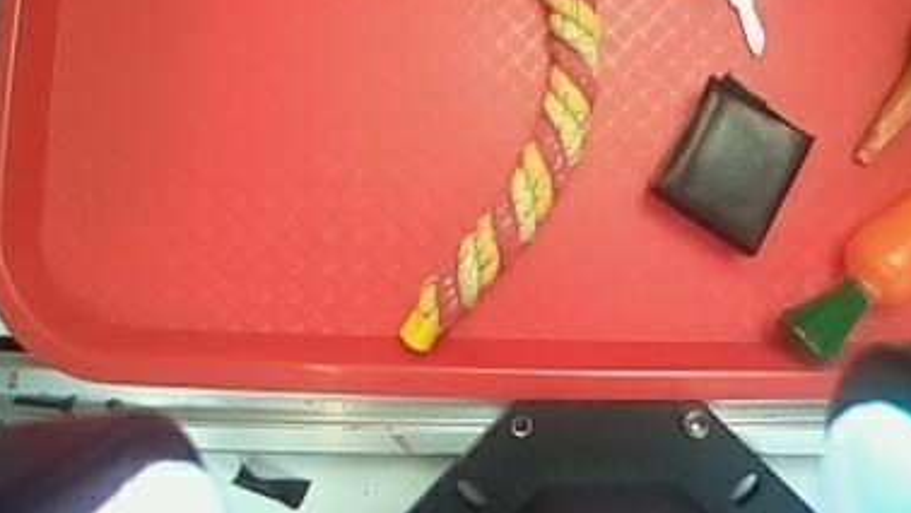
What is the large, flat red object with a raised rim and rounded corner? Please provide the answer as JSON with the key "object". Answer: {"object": "tray"}
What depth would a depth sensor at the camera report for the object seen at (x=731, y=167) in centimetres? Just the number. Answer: 27.4
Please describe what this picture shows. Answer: The picture shows a red tray holding a twisted multicoloured rope-like object, a dark folded item resembling a wallet, an orange object with a green end, and parts of other items, with dark gripper parts visible along the lower edge.
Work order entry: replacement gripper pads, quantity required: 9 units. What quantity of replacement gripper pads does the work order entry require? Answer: The work order entry requires 9 units.
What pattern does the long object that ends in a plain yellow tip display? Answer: It displays a spiral pattern of twisted yellow, orange and reddish strands.
